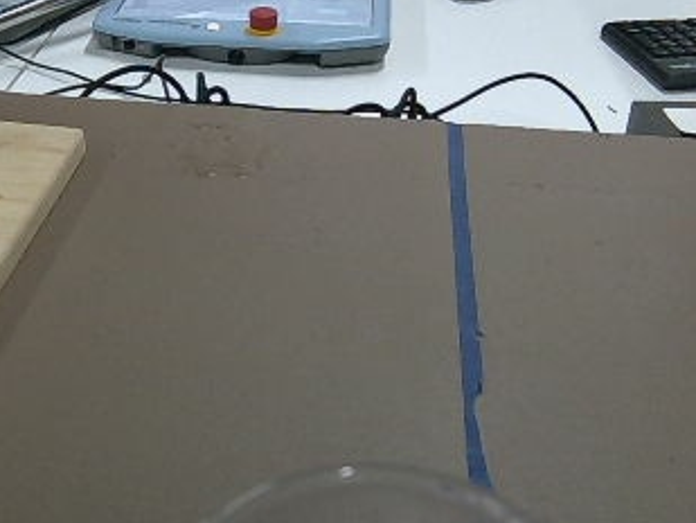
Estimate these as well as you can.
From the look of it, pixel (584,328) is 53 centimeters from the camera.
Pixel (584,328) lies at a distance from pixel (548,84) of about 52 centimeters.
Pixel (548,84) sits deeper in the scene than pixel (311,506), by 60 centimeters.
Comparing pixel (145,48) with pixel (492,373), the object at greater depth is pixel (145,48).
Pixel (465,271) lies at roughly 56 centimeters from the camera.
From the look of it, pixel (384,89) is 97 centimeters from the camera.
Straight-line distance, pixel (384,89) to pixel (492,373): 52 centimeters.
